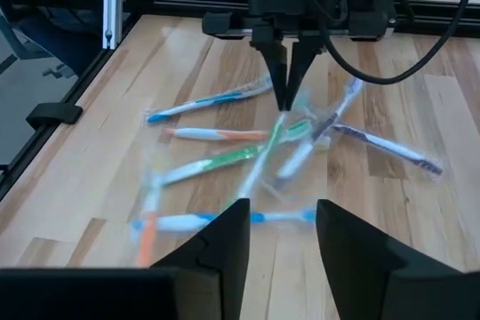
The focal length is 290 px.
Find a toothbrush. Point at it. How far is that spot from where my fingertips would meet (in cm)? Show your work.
Where the fingertips would meet: pixel (283, 209), depth ≈ 10.9 cm
Toothbrush: pixel (391, 147), depth ≈ 31.7 cm
Ahead = object depth - fingertip depth = 31.7 - 10.9 = 20.8 cm
Right of the fingertips ≈ 13.9 cm
Down from the fingertips ≈ -3.4 cm
Total distance = √(ahead² + right² + down²) = √(20.8² + 13.9² + (-3.4)²) = 25.2 cm
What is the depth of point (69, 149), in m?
0.322
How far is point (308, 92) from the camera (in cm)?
37.8
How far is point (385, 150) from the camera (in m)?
0.319
